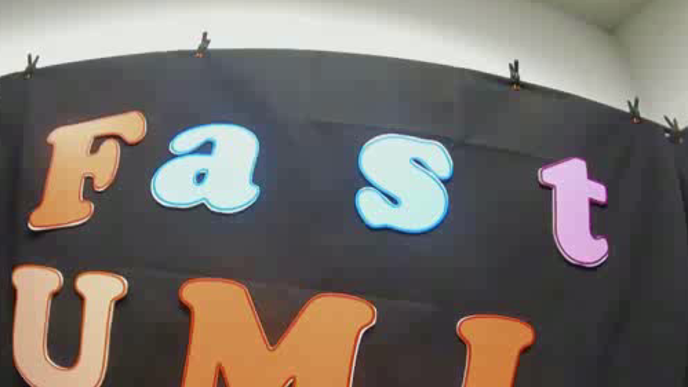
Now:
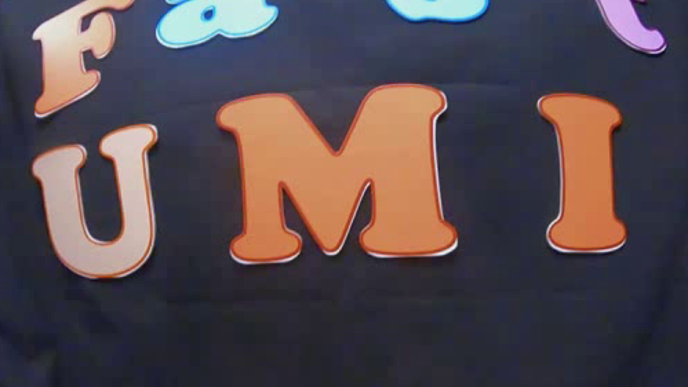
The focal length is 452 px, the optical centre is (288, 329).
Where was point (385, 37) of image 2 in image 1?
[343, 240]
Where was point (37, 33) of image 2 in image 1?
[53, 137]
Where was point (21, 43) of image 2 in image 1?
[36, 138]
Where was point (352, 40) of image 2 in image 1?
[313, 238]
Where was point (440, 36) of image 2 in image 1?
[391, 246]
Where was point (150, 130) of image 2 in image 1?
[122, 283]
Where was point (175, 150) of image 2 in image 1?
[138, 309]
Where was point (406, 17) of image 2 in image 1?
[366, 222]
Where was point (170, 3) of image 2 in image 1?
[172, 152]
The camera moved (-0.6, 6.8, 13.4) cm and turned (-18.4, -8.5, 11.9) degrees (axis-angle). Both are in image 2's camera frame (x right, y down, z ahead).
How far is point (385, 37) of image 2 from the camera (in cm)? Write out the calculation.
In image 1: (343, 240)
Lens distortion: too large to triangulate
Estimated depth ≈ 55.8 cm
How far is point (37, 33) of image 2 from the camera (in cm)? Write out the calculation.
In image 1: (53, 137)
Lens distortion: too large to triangulate
Estimated depth ≈ 66.5 cm
